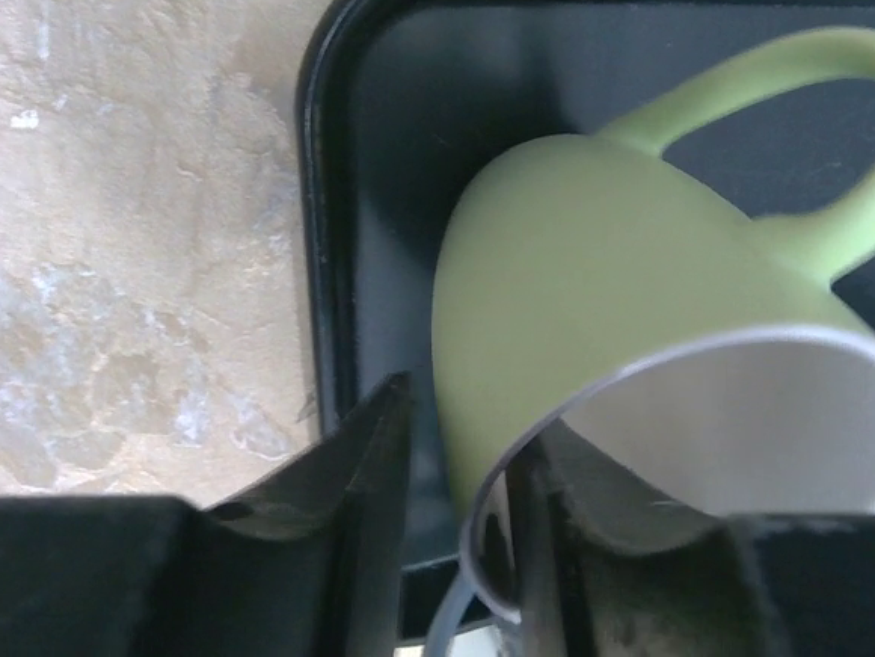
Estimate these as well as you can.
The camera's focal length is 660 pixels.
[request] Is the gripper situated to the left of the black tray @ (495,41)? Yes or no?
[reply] yes
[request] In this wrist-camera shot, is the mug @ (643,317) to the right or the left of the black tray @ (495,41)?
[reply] right
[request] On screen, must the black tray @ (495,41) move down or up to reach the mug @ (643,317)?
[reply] down
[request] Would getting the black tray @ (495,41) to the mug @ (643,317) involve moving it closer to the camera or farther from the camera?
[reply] closer
